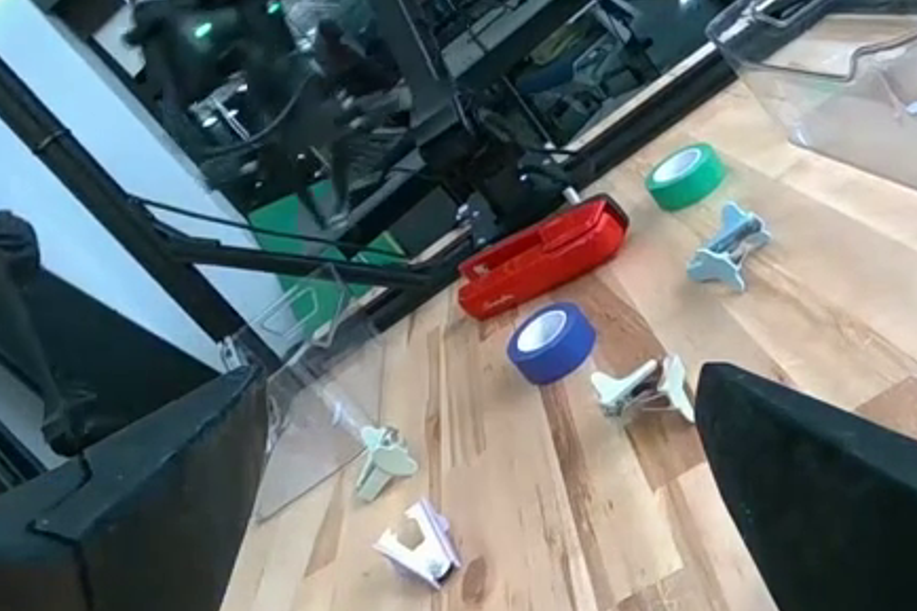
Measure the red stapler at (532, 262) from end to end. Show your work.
Actual size ~ 16.9 cm
Endpoints: (459, 299), (626, 215)
Size in the image = sqrt((626 - 459)**2 + (299 - 215)**2) = 187 px
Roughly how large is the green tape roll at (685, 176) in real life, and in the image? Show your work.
Actual size ~ 5.7 cm
Endpoints: (655, 197), (717, 156)
Size in the image = sqrt((717 - 655)**2 + (197 - 156)**2) = 74 px
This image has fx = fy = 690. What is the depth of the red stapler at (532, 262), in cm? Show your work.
Distance from the camera = focal length * actual size / size in the image = 690 * 16.9 / 187 = 62.4 cm
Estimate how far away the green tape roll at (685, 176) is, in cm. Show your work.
Distance from the camera = focal length * actual size / size in the image = 690 * 5.7 / 74 = 53.1 cm
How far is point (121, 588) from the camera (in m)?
0.065
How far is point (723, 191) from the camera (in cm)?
53.9
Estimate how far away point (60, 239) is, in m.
3.215
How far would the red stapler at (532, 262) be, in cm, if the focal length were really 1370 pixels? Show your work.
Distance from the camera = focal length * actual size / size in the image = 1370 * 16.9 / 187 = 123.8 cm
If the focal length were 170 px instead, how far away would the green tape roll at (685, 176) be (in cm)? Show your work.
Distance from the camera = focal length * actual size / size in the image = 170 * 5.7 / 74 = 13.1 cm
